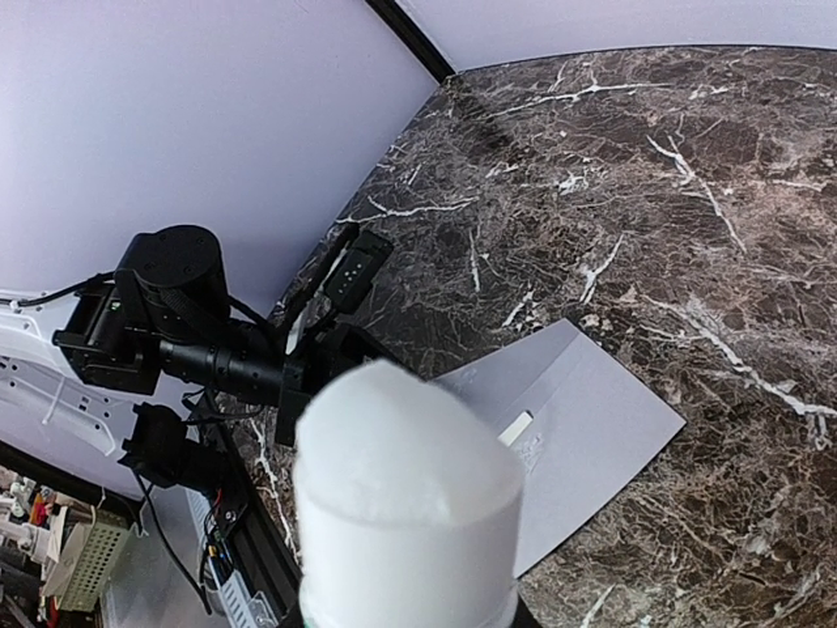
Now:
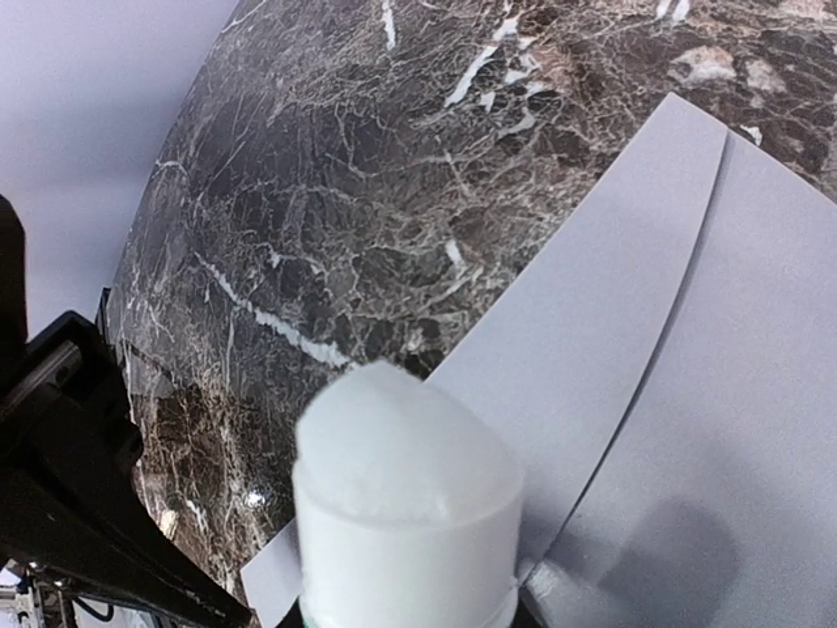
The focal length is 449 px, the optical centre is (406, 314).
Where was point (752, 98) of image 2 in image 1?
[601, 332]
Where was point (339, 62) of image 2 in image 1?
[448, 288]
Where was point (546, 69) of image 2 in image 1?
[540, 317]
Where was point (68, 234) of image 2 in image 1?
hidden
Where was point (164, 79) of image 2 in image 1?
[290, 244]
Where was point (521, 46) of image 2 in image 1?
[532, 306]
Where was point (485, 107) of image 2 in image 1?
[518, 329]
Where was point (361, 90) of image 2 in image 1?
[462, 309]
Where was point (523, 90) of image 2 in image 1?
[531, 325]
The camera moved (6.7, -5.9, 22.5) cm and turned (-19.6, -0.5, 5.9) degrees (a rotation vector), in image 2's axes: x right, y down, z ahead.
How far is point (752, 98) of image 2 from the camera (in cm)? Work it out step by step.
In image 1: (601, 332)
Lens distortion: too large to triangulate
Estimated depth: about 7.0 cm
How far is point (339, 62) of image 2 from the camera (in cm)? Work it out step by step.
In image 1: (448, 288)
Lens distortion: too large to triangulate
Estimated depth: about 18.8 cm
